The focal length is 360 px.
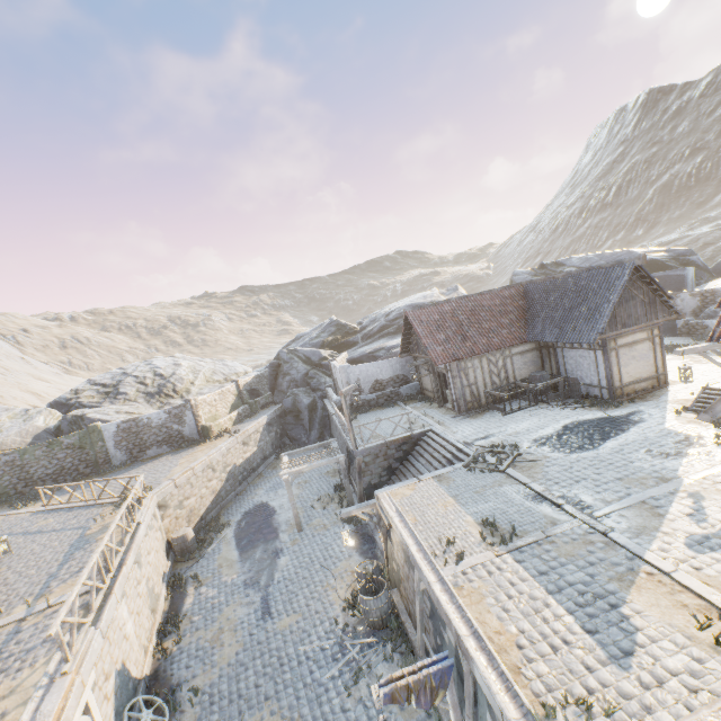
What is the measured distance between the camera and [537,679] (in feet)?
19.0

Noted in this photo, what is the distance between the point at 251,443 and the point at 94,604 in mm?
16627

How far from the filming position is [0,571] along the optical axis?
13.5 meters

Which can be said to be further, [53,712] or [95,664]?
[95,664]

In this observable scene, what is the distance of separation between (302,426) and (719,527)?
26.0 metres

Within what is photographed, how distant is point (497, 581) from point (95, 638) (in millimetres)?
9883

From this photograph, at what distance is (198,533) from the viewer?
773 inches

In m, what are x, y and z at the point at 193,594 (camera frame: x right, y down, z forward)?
(-6.90, 9.64, 14.86)

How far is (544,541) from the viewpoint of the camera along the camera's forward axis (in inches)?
345

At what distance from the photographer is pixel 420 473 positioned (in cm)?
1627

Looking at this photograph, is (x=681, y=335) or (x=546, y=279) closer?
(x=546, y=279)

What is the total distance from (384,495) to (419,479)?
149cm

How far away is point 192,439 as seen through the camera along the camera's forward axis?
25906mm

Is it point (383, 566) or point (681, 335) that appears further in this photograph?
point (681, 335)

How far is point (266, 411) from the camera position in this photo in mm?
31203

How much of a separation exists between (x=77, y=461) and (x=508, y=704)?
27511mm

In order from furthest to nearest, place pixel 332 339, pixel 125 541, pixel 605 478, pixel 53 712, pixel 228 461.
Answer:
pixel 332 339
pixel 228 461
pixel 125 541
pixel 605 478
pixel 53 712

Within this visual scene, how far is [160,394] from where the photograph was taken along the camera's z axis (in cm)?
3161

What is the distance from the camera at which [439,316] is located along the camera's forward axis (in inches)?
813

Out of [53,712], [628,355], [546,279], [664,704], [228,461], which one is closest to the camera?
[664,704]

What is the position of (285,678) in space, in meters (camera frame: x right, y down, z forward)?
(-2.15, 9.12, 10.33)

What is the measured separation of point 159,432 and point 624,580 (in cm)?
2646

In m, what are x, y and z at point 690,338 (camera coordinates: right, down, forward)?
(21.65, -1.44, 23.69)
